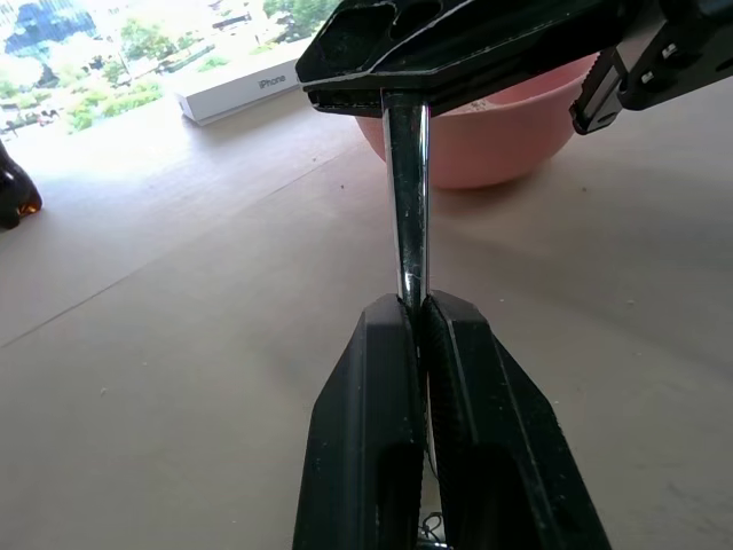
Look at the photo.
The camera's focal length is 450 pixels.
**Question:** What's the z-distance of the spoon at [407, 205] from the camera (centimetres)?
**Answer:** It's roughly 9.5 cm from the lens.

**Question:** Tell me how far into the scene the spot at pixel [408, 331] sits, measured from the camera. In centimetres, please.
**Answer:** Its depth is about 7.6 cm.

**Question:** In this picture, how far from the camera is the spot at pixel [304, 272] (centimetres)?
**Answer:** It's roughly 21.8 cm from the lens.

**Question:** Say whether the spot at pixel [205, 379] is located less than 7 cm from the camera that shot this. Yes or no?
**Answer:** no

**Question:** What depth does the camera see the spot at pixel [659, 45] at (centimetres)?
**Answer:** Approximately 9.7 cm.

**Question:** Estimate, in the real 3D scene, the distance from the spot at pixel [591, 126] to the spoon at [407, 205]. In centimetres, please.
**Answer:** I get 10.4 cm.

